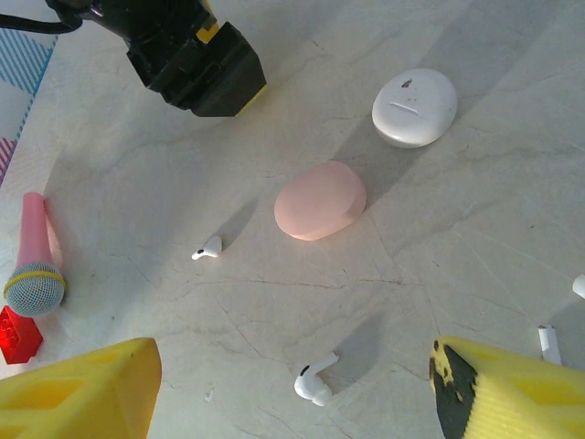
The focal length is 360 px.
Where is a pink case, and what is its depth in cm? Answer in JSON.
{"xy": [317, 205], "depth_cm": 22.2}
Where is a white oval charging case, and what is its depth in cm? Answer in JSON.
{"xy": [415, 105], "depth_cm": 20.9}
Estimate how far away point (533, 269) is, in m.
0.178
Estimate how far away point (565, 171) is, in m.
0.181
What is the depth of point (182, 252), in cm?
31.0
